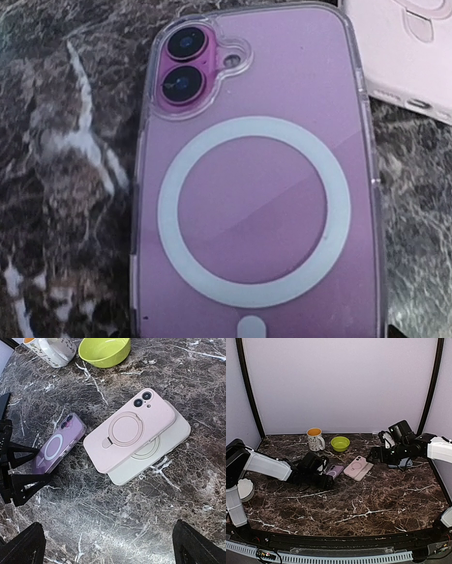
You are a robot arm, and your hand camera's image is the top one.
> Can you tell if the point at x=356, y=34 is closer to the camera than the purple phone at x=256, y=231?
No.
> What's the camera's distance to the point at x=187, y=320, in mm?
85 millimeters.
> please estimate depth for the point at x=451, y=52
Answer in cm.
11.9 centimeters.
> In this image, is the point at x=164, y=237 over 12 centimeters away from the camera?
No.
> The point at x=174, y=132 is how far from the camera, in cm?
10.3 centimeters.
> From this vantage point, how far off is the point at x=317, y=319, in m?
0.078 meters.
